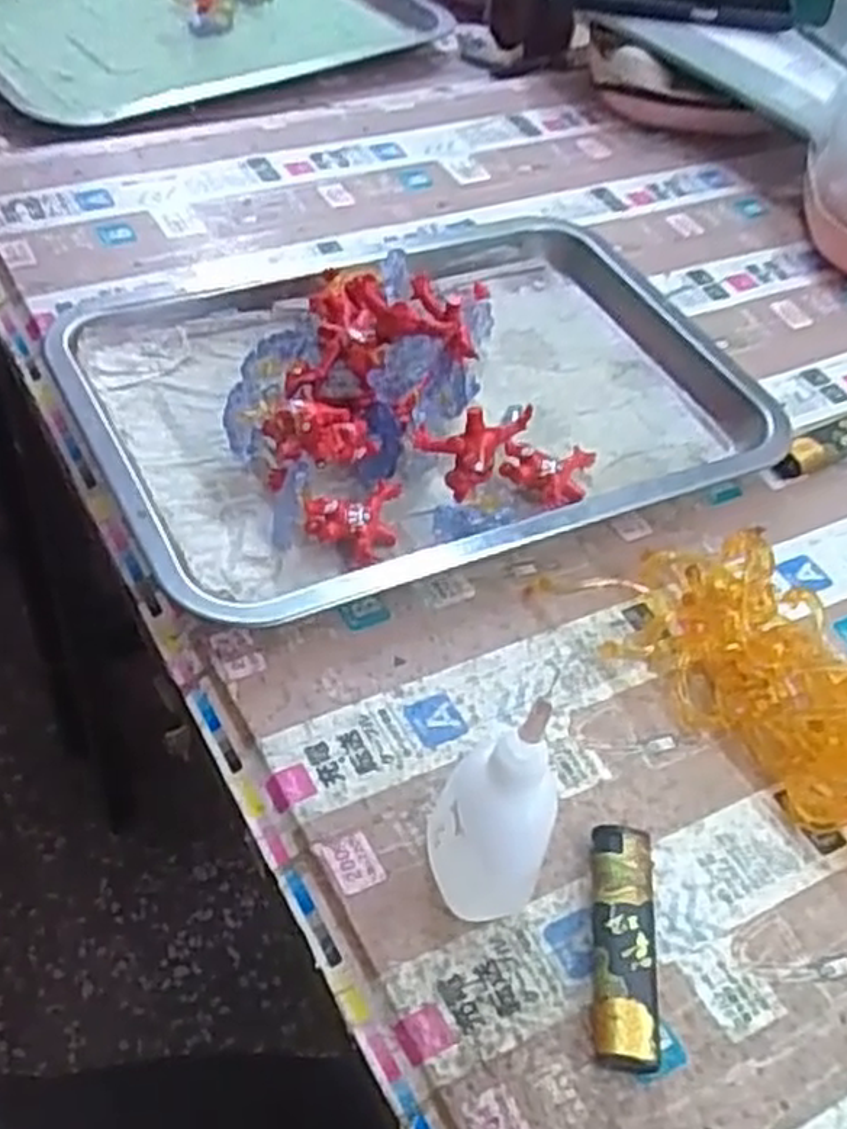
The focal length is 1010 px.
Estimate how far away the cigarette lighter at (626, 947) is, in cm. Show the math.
Edge pixels: (626, 826), (624, 1069)
Actual size ~ 7.9 cm
Size in the image = sqrt((626 - 624)**2 + (1069 - 826)**2) = 243 px
Depth = focal length * actual size / size in the image = 1010 * 7.9 / 243 = 32.8 cm
